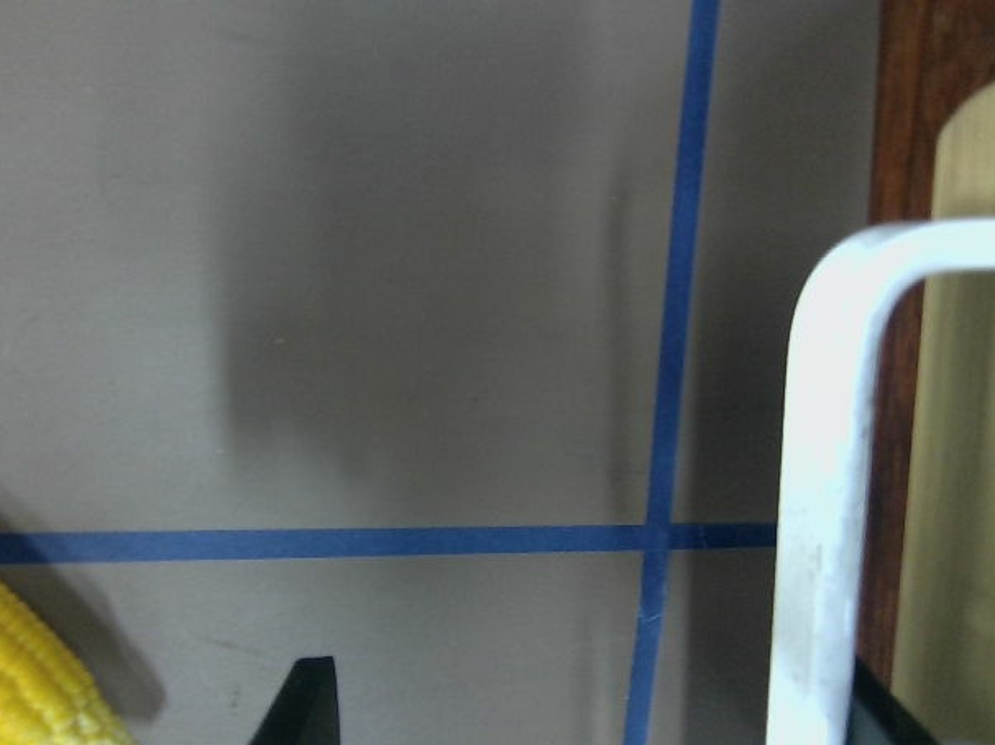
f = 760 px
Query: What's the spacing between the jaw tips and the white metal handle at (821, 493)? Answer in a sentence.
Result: Distance from the claw tips to the white metal handle at (821, 493) is estimated at 65 mm.
